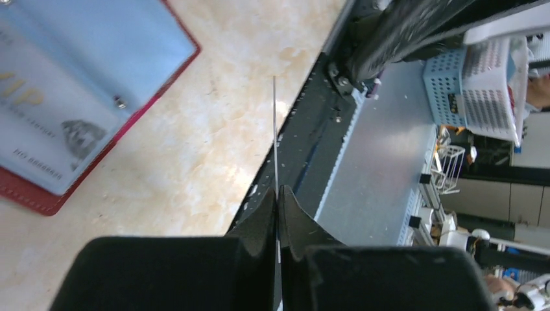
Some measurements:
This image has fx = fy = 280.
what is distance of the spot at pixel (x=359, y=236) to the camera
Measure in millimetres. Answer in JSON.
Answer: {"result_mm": 483}
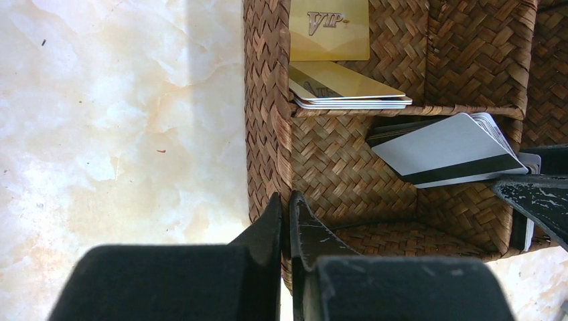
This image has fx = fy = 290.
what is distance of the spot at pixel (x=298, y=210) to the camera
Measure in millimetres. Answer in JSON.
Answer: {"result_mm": 114}
